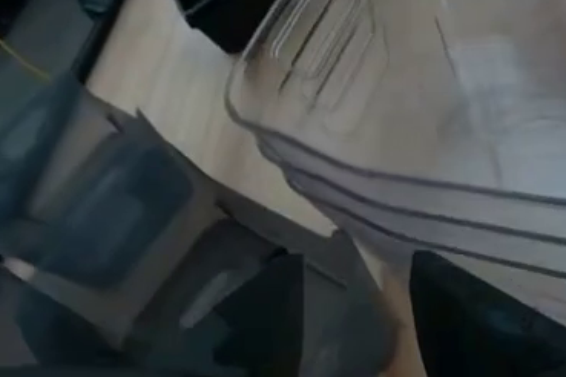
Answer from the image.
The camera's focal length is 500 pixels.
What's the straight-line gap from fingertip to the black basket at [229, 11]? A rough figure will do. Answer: 0.42m.
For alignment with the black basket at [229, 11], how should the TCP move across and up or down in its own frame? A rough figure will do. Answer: 0.10m left and 0.06m up.
